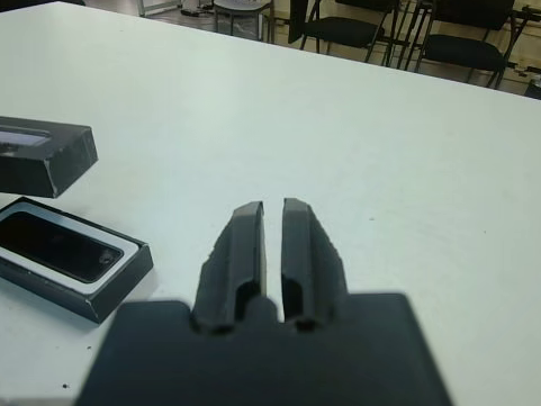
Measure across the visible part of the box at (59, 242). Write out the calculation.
Real span ≈ 5.3 cm
Opposite edges: (36, 293), (72, 215)
Span in the image = √((72 − 36)² + (293 − 215)²) = 86 px
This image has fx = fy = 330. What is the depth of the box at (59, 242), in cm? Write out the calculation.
Depth = focal length × real span / span in the image = 330 × 5.3 / 86 = 20.3 cm
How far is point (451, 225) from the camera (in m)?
0.27
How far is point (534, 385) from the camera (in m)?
0.18
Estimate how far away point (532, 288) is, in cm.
22.8
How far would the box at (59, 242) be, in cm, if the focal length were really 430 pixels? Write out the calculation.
Depth = focal length × real span / span in the image = 430 × 5.3 / 86 = 26.5 cm
